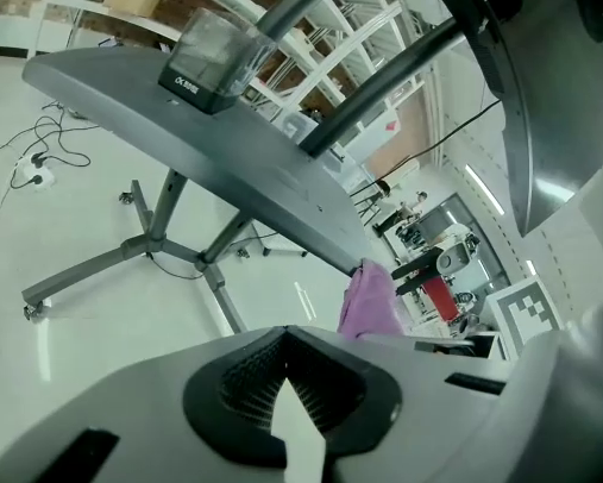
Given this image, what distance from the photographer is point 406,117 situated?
2.749 metres

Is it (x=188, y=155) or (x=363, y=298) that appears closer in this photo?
(x=188, y=155)

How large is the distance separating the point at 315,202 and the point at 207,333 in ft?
2.052

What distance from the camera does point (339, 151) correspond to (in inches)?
40.55

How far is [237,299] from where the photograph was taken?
733 mm

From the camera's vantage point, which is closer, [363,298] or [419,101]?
[363,298]

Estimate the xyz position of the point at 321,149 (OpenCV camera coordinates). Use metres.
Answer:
(0.043, -0.185, 0.338)

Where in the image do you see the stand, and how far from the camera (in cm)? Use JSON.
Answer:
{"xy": [208, 132], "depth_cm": 12.4}

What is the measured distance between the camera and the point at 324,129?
0.316 m

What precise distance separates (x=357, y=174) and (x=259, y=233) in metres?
2.348

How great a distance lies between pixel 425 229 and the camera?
15.813 ft

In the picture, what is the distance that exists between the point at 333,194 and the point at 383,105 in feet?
7.927

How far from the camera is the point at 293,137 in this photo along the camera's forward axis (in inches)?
41.40

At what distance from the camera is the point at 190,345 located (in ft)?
1.601

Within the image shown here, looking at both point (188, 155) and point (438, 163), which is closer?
point (188, 155)

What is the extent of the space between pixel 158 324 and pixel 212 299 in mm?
227

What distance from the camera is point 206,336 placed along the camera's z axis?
546mm

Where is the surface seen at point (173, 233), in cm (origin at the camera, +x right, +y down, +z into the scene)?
(-54.8, -3.3, 65.5)
